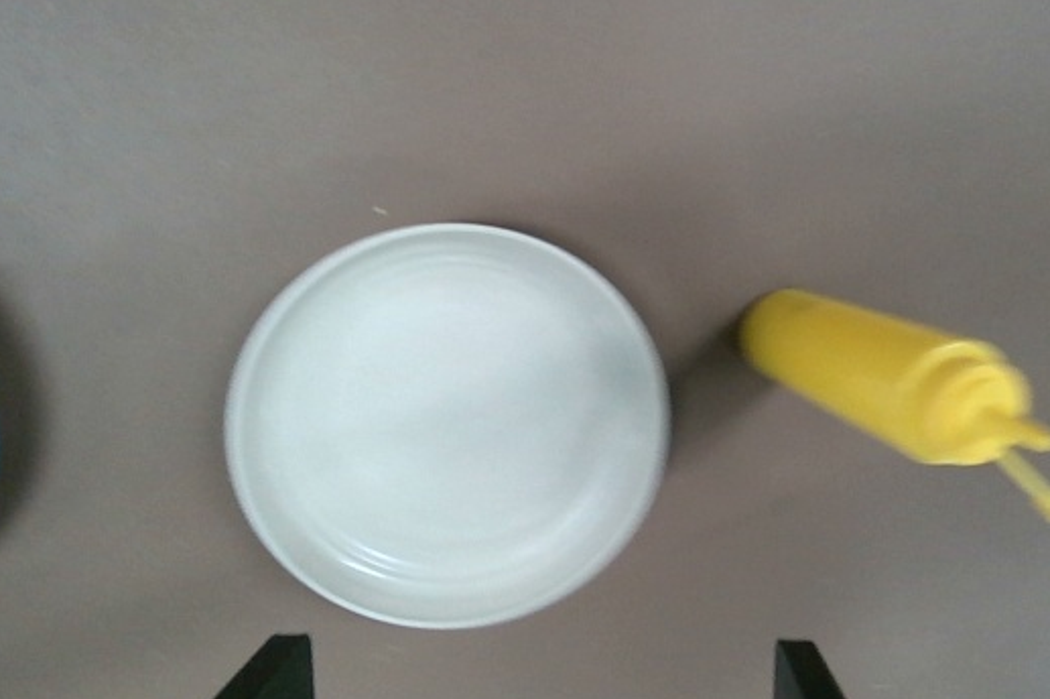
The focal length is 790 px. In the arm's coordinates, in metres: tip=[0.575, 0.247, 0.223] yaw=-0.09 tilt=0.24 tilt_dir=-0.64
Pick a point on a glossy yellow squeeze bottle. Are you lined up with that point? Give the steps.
Glossy yellow squeeze bottle: pixel (896, 380)
Going straight down, the gripper lands at: (480, 387)
Gap right in the image ≈ 0.146 m
Gap up in the image ≈ 0.023 m
Image right, in the arm's axes = (cos(yaw), sin(yaw)) = (cos(-0.09), sin(-0.09)) = (0.996, -0.090)
Image up, in the arm's axes = (-sin(yaw), cos(yaw)) = (0.090, 0.996)
Move = gap right · image right + gap up · image up = 0.146 · (0.996, -0.090) + 0.023 · (0.090, 0.996) = (0.147, 0.010) m
Target = tip + move = (0.575, 0.247) + (0.147, 0.010) = (0.722, 0.257) m
Distance to move = √(0.147² + 0.010²) = 0.147 m
Lined up (within 0.02 m)? 0.147 ≥ 0.02, so no
